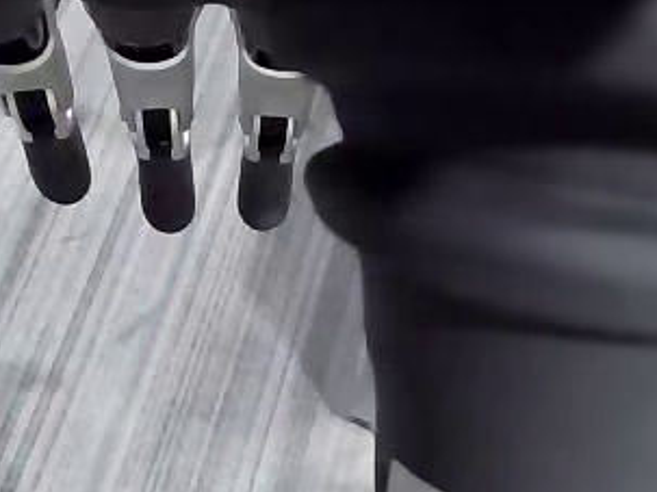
Tell me the distance from the viewpoint to the point at (517, 490).
a. 41 mm
b. 109 mm
c. 67 mm
d. 25 mm
c.

How far would I have to move to get from the point at (191, 269) to the point at (198, 486) in a straight line?
a. 372 mm
b. 686 mm
c. 202 mm
d. 110 mm
c.

Checking: how far is the point at (406, 449) from my camera right now?
a. 70 mm
b. 50 mm
c. 99 mm
d. 140 mm
a.

